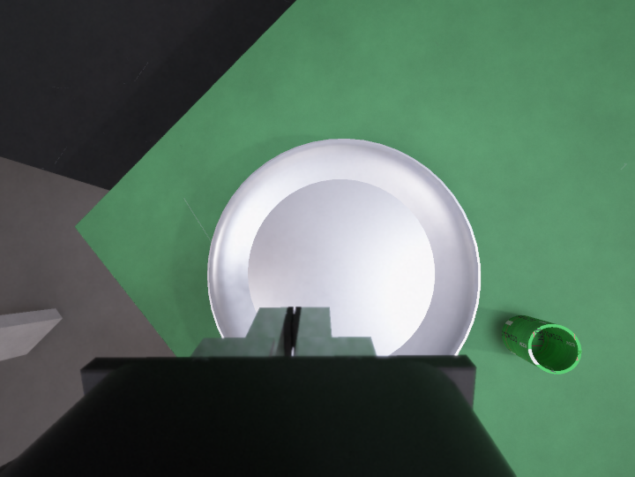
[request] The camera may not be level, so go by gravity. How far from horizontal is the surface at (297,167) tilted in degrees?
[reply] 26
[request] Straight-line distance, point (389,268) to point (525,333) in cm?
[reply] 11.5
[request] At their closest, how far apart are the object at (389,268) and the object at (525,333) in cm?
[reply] 3.1
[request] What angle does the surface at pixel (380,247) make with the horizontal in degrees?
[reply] 0
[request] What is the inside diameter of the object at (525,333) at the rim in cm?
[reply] 3.1
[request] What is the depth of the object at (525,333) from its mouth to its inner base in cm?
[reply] 4.4
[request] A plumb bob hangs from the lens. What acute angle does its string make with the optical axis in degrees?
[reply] 10
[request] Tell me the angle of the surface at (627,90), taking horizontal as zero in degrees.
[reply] 0
